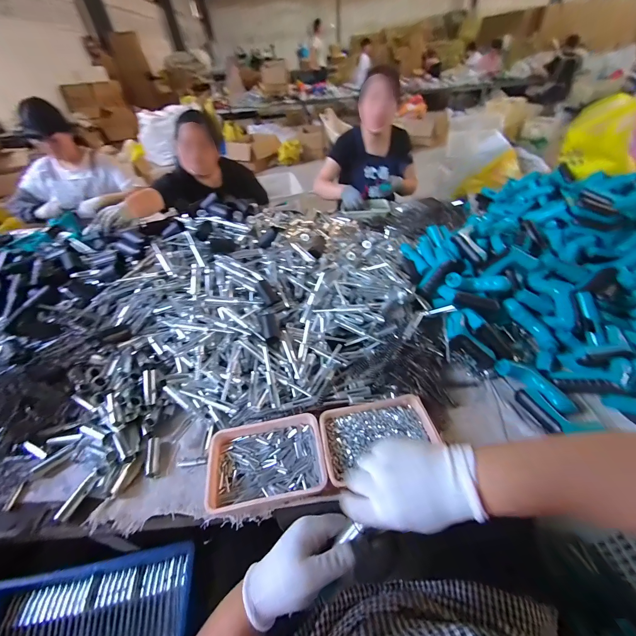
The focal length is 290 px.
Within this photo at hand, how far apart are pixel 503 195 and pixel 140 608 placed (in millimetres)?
1675

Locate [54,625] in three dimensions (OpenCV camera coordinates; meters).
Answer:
(-0.506, 0.590, 0.558)

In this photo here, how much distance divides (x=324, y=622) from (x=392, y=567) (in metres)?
0.474

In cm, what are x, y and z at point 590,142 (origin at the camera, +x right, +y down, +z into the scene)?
(94.8, -61.0, 100.9)

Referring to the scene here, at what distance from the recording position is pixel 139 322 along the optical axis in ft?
2.285

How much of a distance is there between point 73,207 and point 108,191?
0.717ft

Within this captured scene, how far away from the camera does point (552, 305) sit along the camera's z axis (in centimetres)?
67.5

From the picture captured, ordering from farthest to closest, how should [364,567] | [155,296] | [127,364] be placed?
[364,567] > [155,296] > [127,364]

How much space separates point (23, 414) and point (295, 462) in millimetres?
584

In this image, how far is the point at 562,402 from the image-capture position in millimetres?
560

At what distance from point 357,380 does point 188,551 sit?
500mm

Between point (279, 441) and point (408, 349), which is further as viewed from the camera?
point (408, 349)

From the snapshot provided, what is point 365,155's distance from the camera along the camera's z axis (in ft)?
4.837

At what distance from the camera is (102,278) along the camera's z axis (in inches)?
26.90

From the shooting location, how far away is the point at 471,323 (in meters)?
0.664

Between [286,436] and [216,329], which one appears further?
[216,329]

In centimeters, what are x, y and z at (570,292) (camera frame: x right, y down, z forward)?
(58.7, -6.0, 67.4)

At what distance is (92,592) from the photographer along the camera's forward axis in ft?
1.902

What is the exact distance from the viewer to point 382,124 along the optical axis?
139.1cm

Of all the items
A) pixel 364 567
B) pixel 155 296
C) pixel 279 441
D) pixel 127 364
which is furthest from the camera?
pixel 364 567

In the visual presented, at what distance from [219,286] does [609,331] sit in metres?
0.889

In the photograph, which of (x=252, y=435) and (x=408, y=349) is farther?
(x=408, y=349)

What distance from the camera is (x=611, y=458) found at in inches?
10.23
